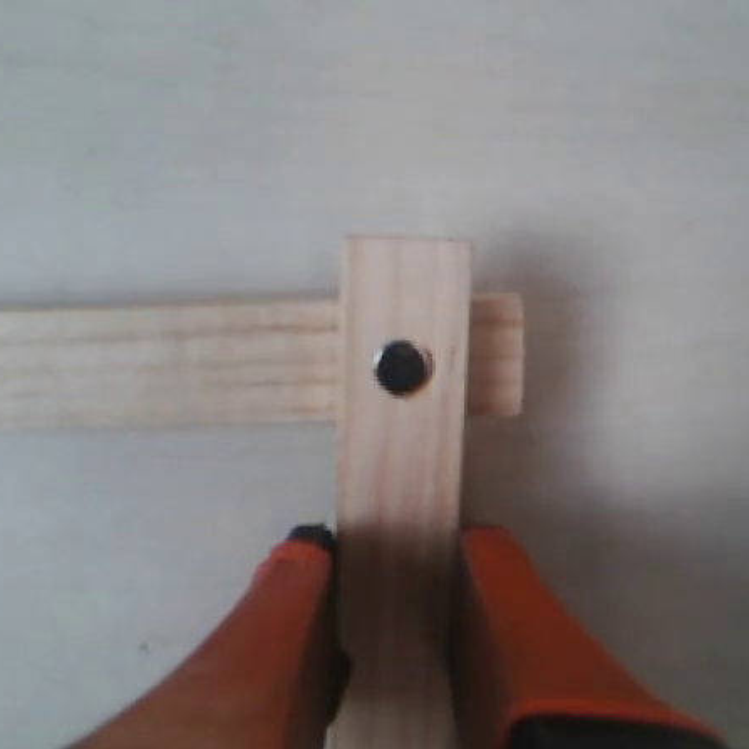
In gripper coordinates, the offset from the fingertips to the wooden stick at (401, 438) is 0 mm right, 25 mm up and 3 mm back.
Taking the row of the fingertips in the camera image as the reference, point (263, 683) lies below it.
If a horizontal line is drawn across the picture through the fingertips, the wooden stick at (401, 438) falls above it.
